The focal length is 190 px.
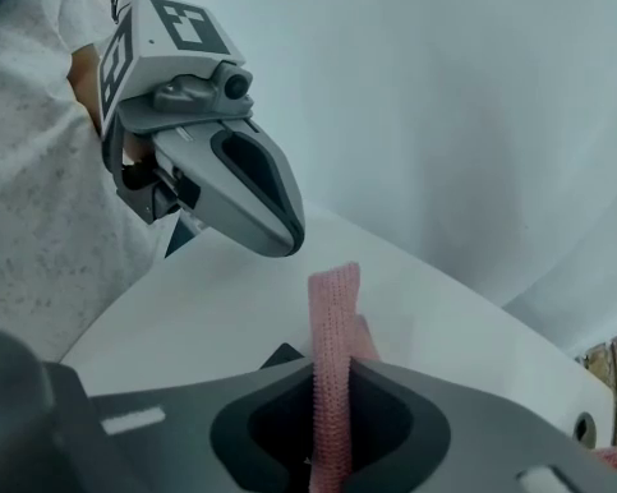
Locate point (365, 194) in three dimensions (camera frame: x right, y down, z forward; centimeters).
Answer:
(10.3, -9.6, 33.8)

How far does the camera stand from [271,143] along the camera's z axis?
155mm

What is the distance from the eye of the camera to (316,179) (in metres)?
0.38

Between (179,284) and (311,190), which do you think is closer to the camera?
(179,284)

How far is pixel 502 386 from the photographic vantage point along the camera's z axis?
0.287ft

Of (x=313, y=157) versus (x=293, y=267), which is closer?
(x=293, y=267)

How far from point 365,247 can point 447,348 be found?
129 mm

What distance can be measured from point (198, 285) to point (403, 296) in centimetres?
20.0

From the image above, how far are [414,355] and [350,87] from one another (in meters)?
0.37

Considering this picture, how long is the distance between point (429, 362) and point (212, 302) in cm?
19.5

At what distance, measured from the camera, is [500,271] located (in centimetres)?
23.2

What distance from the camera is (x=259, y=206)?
0.11 metres

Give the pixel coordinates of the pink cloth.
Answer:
[332,326]

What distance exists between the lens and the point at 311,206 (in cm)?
26.3

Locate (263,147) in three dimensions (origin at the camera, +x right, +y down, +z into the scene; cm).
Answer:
(-3.6, -7.7, 14.4)

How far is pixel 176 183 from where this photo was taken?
106mm

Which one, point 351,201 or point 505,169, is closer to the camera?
point 505,169

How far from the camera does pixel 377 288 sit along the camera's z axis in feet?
0.55
